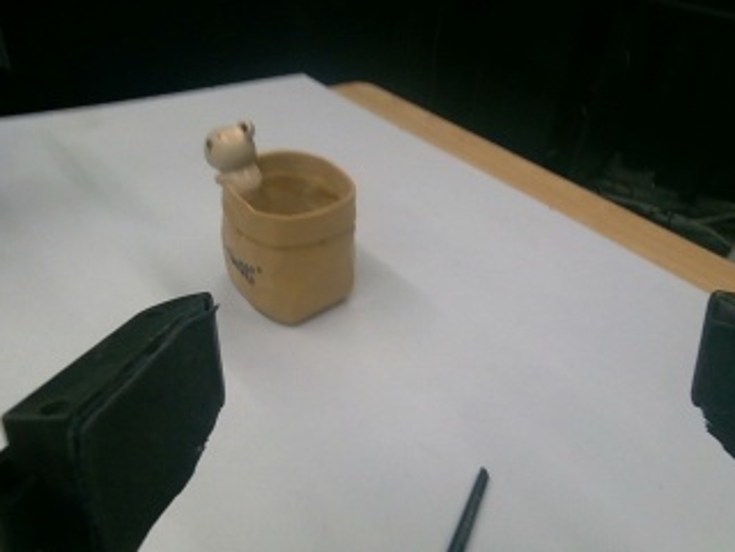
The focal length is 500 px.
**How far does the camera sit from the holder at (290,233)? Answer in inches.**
10.3in

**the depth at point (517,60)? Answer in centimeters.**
147.7cm

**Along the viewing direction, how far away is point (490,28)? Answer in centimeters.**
145.8cm

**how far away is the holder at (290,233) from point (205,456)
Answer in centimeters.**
11.3cm

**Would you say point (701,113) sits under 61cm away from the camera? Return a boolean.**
false

